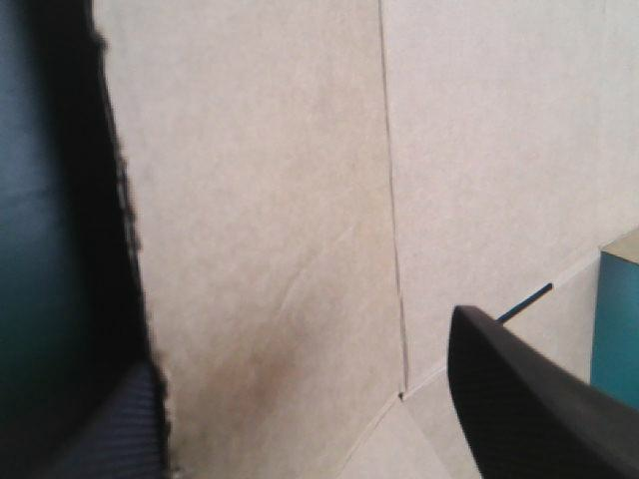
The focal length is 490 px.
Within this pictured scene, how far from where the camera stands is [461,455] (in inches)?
9.47

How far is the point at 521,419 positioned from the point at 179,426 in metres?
0.074

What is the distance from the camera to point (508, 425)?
89 mm

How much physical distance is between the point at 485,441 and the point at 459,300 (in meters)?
0.121

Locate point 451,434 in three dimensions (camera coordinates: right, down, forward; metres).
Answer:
(0.063, 0.102, 0.231)

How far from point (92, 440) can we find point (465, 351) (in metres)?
0.074

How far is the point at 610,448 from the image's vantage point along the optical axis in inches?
2.52

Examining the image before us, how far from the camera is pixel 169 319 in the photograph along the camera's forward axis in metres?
0.109

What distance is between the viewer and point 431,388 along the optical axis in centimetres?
21.3

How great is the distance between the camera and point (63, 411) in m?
0.075

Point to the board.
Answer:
(269,199)

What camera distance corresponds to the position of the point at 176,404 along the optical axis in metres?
0.110

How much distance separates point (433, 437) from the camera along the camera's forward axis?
0.220 meters

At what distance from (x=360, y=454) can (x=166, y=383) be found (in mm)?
103

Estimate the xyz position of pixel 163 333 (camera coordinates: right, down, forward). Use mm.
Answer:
(-32, 25, 105)
